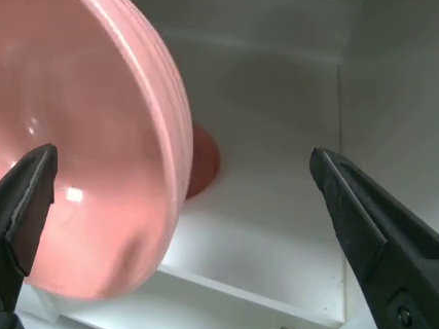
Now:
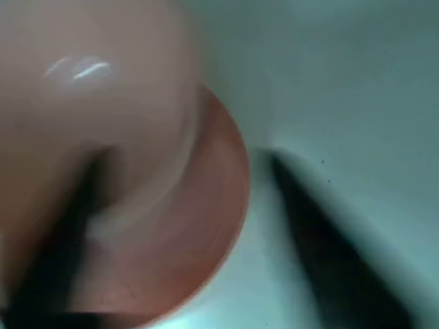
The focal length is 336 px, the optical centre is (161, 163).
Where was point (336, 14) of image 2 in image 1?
[269, 109]
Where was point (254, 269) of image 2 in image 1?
[219, 195]
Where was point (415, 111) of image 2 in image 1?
[297, 150]
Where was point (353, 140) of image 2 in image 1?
[268, 156]
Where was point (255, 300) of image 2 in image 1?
[219, 205]
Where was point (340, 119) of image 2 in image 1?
[264, 149]
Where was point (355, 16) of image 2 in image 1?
[277, 111]
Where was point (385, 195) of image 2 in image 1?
[278, 177]
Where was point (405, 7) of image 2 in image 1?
[300, 111]
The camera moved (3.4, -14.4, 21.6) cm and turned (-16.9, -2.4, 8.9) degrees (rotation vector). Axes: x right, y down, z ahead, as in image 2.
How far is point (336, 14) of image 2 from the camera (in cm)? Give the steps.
Match in image 1: (269, 109)
Lens distortion: small
Without the rotation = (269, 109) rotated by (16.9, 2.4, -8.9) degrees = (278, -23)
Shift in x = 278 − 336 = -58 px
Pixels from centre = 278 − 161 = 117 px
Depth = (focal length × move right − pixels from centre × move ahead) / shift = (336 × 3.4 − 117 × 21.6) / (-58) = (1142.4 − 2527.2) / (-58) = -1384.8 / (-58) = 23.9 cm
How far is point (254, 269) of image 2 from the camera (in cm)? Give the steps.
Match in image 1: (219, 195)
Lens distortion: small
Without the rotation = (219, 195) rotated by (16.9, 2.4, -8.9) degrees = (231, 84)
Shift in y = 84 − 269 = -185 px
Pixels from centre = 84 − 163 = -79 px
Depth = (focal length × move down − pixels from centre × move ahead) / shift = (336 × (-14.4) − (-79) × 21.6) / (-185) = (-4838.4 − (-1706.4)) / (-185) = -3132 / (-185) = 16.9 cm
